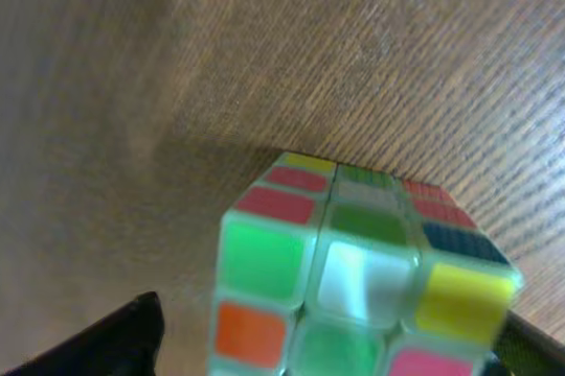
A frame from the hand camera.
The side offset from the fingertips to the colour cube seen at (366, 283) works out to 1.3 centimetres to the right.
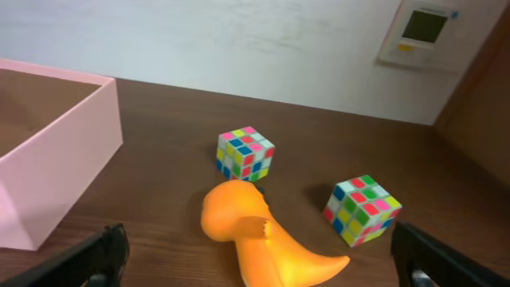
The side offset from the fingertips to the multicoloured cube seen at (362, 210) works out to 12.0 centimetres to the right.
